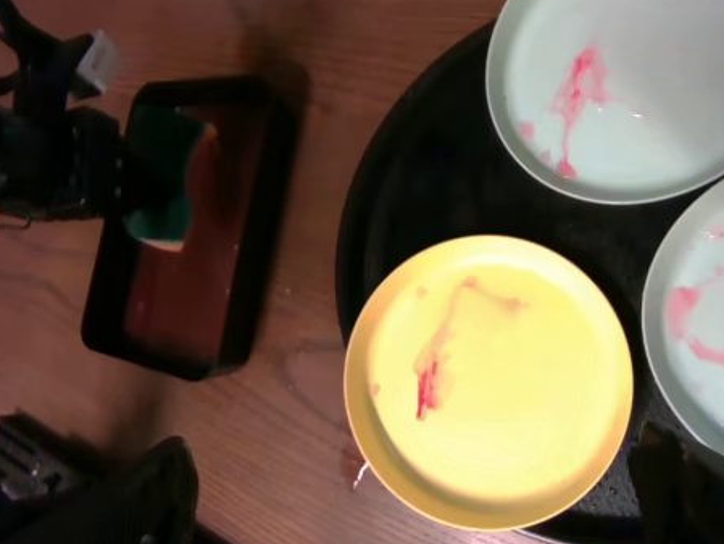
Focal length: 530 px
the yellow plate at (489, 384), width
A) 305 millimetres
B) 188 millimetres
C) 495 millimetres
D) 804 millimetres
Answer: B)
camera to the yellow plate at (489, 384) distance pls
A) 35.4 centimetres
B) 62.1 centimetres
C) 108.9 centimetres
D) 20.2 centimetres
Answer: A)
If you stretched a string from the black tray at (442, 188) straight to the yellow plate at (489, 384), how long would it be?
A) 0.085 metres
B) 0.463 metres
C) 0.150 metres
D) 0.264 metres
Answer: C)
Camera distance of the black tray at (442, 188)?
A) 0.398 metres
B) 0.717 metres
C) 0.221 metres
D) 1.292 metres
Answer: A)
